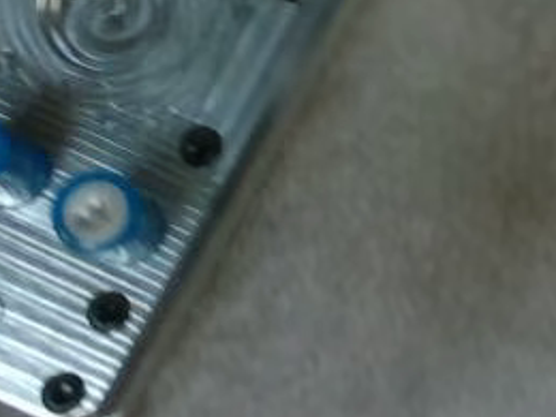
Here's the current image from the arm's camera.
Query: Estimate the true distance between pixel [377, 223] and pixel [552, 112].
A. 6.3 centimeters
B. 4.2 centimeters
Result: A
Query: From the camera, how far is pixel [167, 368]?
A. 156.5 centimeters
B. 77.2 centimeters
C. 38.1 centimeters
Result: C
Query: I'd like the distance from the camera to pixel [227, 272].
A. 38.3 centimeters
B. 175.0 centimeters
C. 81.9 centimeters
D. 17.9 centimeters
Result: A
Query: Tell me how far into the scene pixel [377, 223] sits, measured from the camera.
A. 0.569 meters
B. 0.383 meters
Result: B
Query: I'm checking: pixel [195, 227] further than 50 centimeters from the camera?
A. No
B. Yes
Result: A
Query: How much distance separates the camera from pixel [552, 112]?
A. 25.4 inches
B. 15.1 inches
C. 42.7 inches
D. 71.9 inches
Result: B
